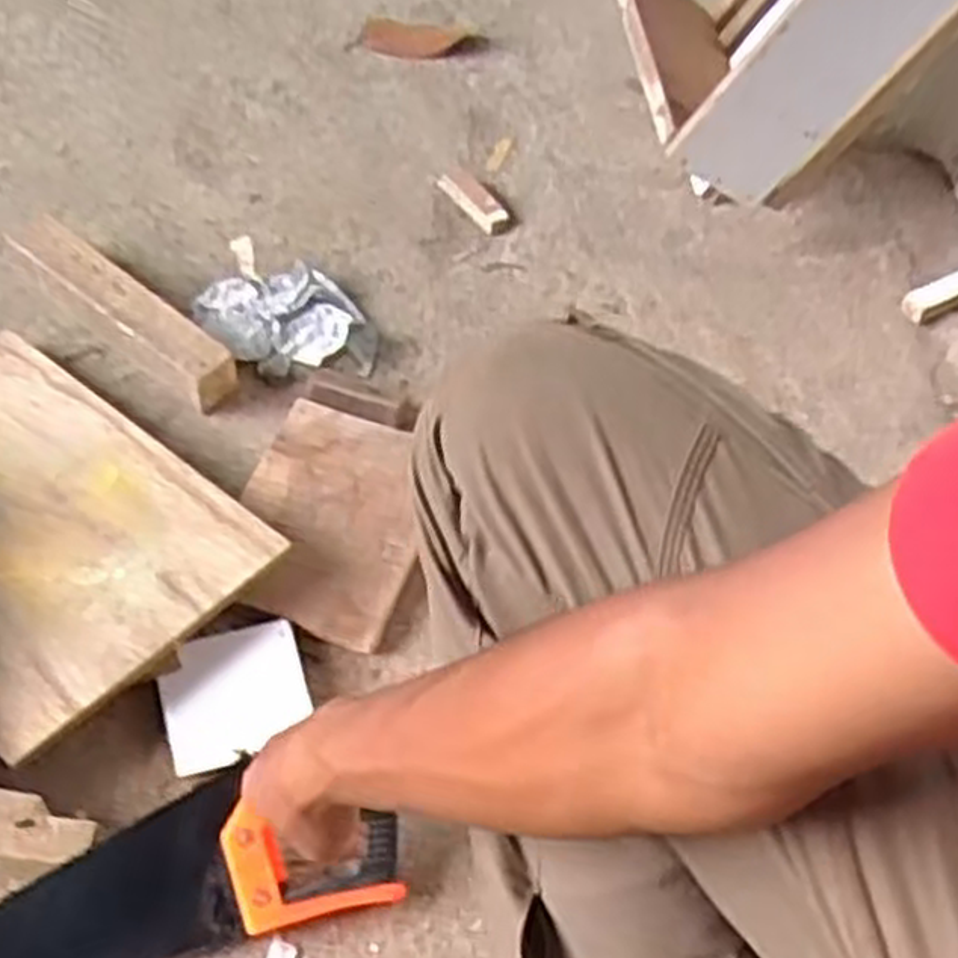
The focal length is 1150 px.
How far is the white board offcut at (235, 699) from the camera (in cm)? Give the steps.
Edge pixels: (162, 716), (306, 679)
Real size: about 10.2 cm
Apparent size = sqrt((306 - 162)^2 + (716 - 679)^2) = 149 px
Depth = focal length * real size / apparent size = 1150 * 10.2 / 149 = 78.7 cm
